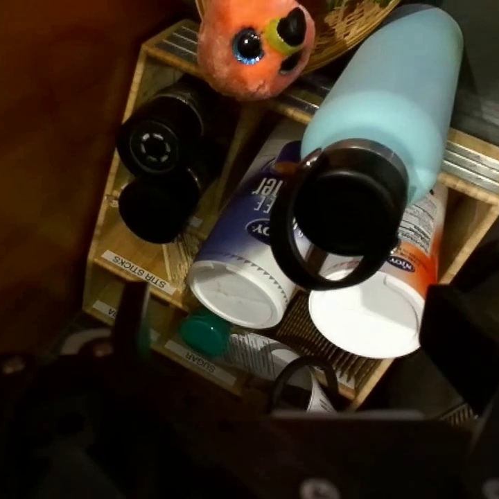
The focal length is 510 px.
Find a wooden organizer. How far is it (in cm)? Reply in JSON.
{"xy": [126, 258], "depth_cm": 53.7}
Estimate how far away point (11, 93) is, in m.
0.300
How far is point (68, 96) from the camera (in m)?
0.363
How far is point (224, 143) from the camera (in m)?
0.469
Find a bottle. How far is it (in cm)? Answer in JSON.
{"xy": [373, 147], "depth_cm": 23.1}
